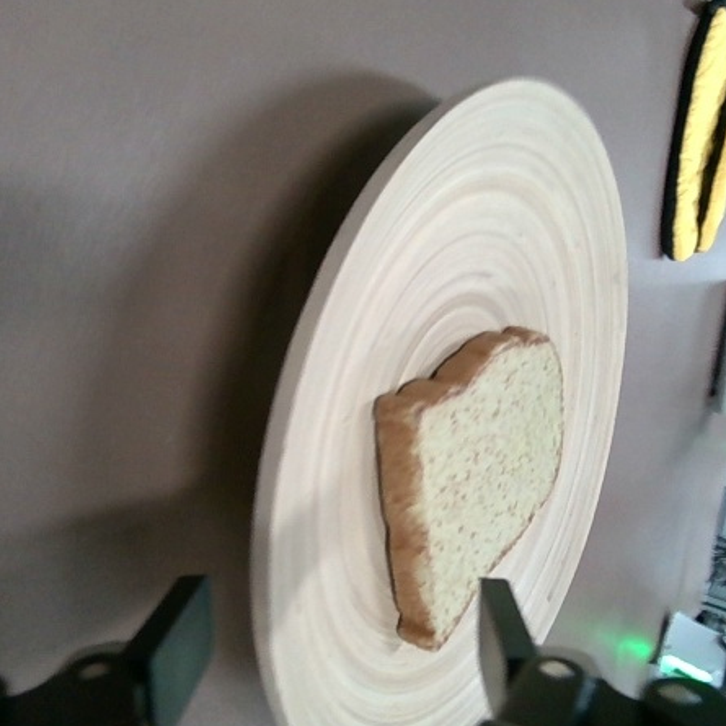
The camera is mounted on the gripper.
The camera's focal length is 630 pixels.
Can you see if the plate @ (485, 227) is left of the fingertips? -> No
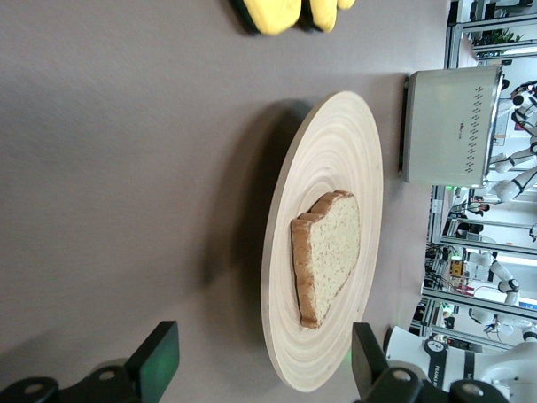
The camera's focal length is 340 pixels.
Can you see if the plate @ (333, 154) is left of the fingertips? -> No
